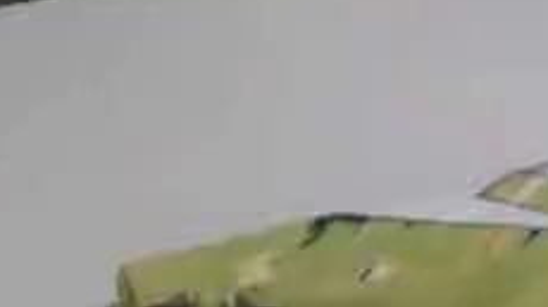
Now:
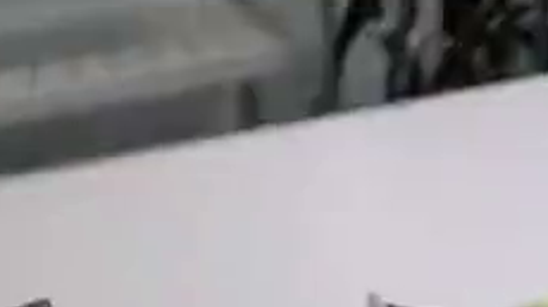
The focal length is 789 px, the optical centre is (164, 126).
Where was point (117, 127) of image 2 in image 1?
out of view
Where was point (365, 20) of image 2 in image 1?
out of view
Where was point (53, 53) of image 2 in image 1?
out of view
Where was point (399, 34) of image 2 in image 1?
out of view
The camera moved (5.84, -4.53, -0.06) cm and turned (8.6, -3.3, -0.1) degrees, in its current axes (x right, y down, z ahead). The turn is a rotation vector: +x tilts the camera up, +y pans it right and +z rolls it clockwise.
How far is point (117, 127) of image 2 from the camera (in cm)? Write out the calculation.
In image 1: out of view, so can't triangulate
Depth by eye: about 143.9 cm
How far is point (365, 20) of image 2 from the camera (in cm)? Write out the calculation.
In image 1: out of view, so can't triangulate
Depth by eye: about 133.9 cm
